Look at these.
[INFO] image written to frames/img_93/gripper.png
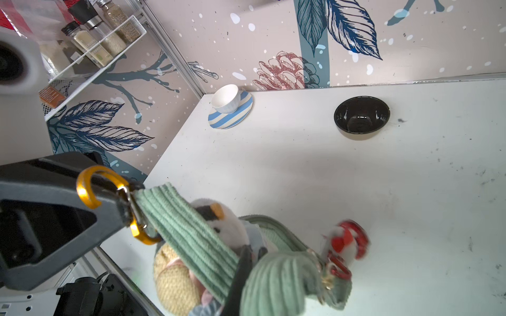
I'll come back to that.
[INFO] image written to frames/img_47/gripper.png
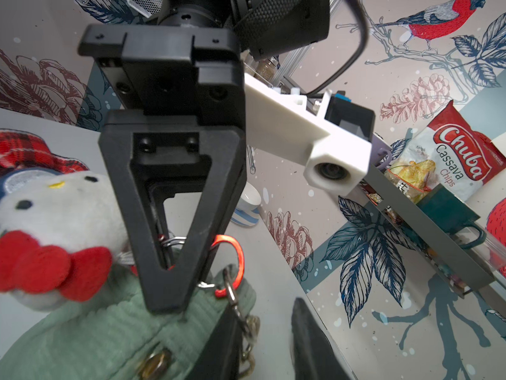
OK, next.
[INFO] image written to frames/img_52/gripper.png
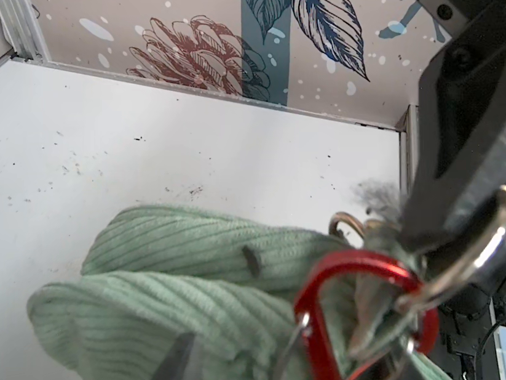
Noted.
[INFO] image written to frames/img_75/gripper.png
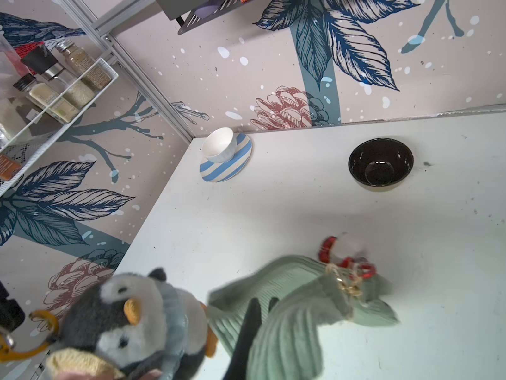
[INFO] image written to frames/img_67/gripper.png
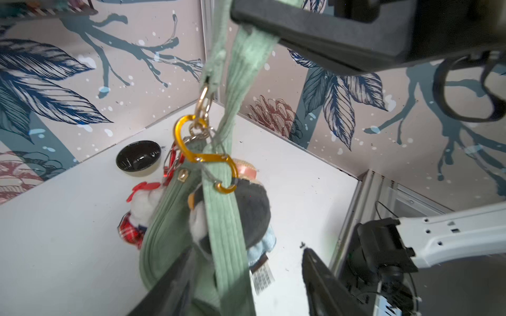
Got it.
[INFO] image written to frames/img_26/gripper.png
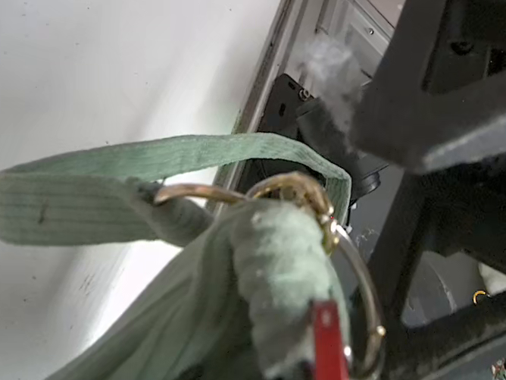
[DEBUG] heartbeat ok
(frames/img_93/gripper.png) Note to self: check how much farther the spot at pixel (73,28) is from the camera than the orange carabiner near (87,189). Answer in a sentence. The range offset of the spot at pixel (73,28) beyond the orange carabiner near (87,189) is 0.388 m.
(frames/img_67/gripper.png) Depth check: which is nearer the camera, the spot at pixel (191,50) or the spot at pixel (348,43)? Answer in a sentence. Of the spot at pixel (348,43) and the spot at pixel (191,50), the one nearer the lens is the spot at pixel (348,43).
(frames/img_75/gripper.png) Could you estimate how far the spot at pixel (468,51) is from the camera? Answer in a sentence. The estimated depth of the spot at pixel (468,51) from the camera is 0.399 m.
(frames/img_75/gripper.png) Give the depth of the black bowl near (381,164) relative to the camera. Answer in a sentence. The distance between the lens and the black bowl near (381,164) is 0.435 m.
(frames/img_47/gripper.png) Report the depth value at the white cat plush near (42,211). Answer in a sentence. Judging by eye, the white cat plush near (42,211) is 0.085 m from the camera.
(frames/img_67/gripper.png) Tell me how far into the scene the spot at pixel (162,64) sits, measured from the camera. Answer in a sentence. From the lens, the spot at pixel (162,64) is about 0.669 m away.
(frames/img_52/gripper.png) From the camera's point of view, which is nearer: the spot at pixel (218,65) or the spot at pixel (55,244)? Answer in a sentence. Depth-wise, of the spot at pixel (218,65) and the spot at pixel (55,244), the nearer is the spot at pixel (55,244).
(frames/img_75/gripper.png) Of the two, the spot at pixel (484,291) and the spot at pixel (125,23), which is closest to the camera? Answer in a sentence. Of the spot at pixel (484,291) and the spot at pixel (125,23), the shallower in depth is the spot at pixel (484,291).
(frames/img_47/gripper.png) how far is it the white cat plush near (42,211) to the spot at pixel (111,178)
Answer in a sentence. The white cat plush near (42,211) and the spot at pixel (111,178) sit about 0.024 m from each other.
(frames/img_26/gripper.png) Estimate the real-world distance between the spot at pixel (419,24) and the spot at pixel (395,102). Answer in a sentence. The distance of the spot at pixel (419,24) from the spot at pixel (395,102) is about 0.027 m.
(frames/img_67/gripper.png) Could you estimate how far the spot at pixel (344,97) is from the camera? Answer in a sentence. Along the camera's viewing axis, the spot at pixel (344,97) is 0.547 m out.
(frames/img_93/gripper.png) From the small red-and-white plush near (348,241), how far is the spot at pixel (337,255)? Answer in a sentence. A string stretched from the small red-and-white plush near (348,241) to the spot at pixel (337,255) would measure 0.022 m.
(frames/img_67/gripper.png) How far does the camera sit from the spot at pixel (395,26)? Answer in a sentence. The spot at pixel (395,26) sits 0.072 m from the camera.
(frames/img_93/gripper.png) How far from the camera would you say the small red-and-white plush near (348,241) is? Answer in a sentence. Measured from the camera, the small red-and-white plush near (348,241) is 0.222 m away.
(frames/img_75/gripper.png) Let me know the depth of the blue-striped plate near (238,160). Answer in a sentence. The camera is separated from the blue-striped plate near (238,160) by 0.685 m.
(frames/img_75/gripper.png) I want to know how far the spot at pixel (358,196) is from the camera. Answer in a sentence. The distance between the lens and the spot at pixel (358,196) is 0.451 m.
